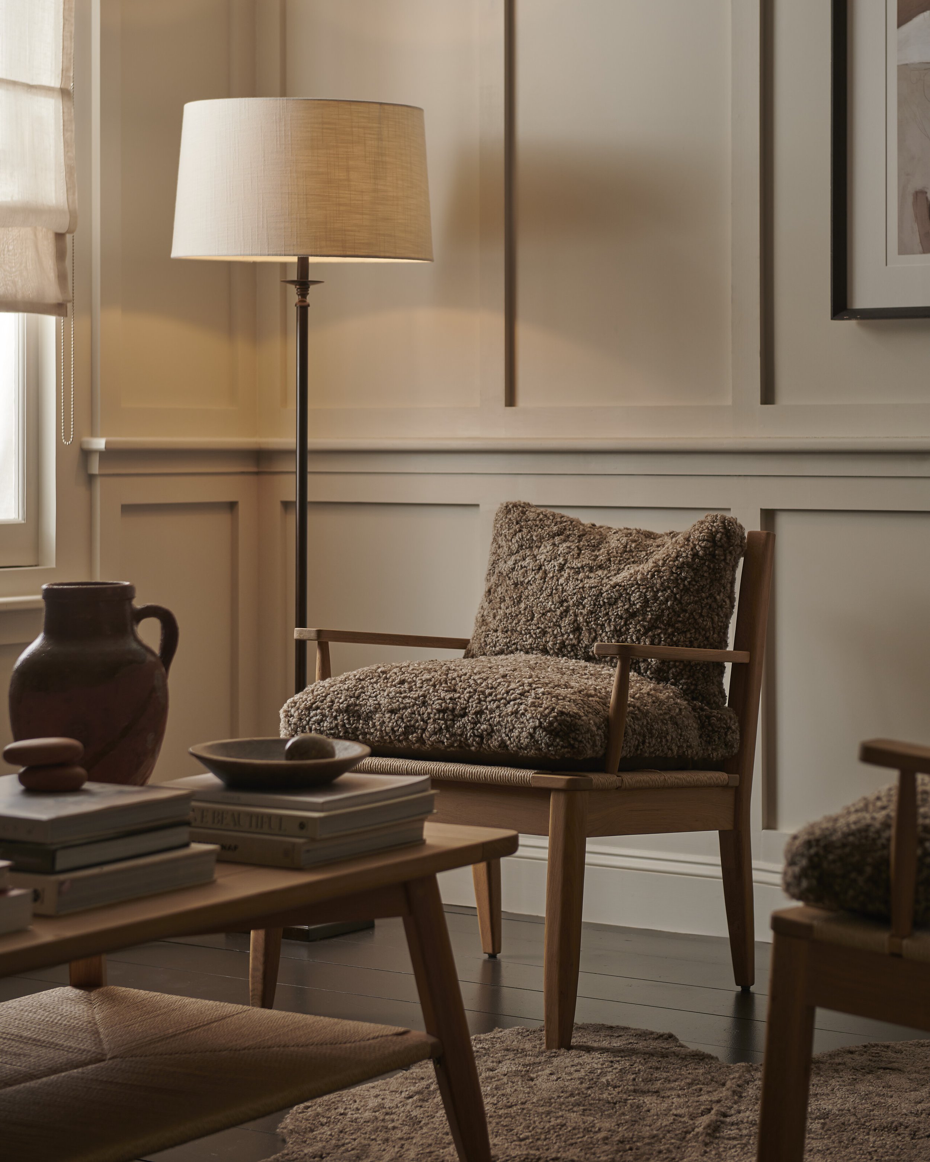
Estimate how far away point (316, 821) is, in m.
3.846
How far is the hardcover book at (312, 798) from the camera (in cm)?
387.5
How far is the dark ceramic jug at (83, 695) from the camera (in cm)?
394.8
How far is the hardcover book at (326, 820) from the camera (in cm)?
384.1
